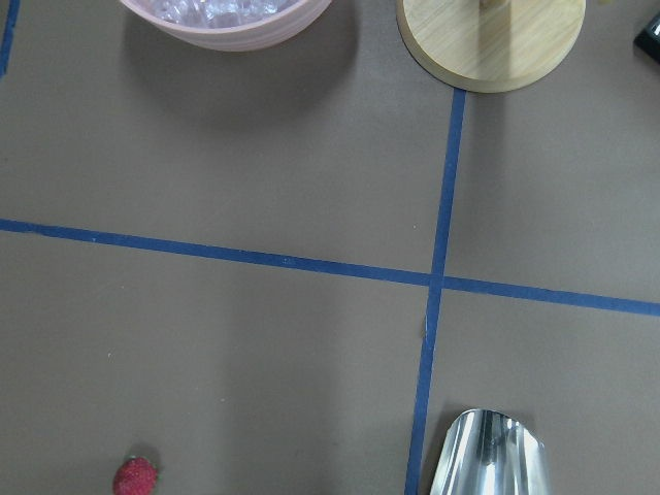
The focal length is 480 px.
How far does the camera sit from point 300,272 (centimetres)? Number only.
39.5

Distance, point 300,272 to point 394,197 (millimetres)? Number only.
100

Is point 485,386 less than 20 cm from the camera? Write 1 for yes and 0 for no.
0

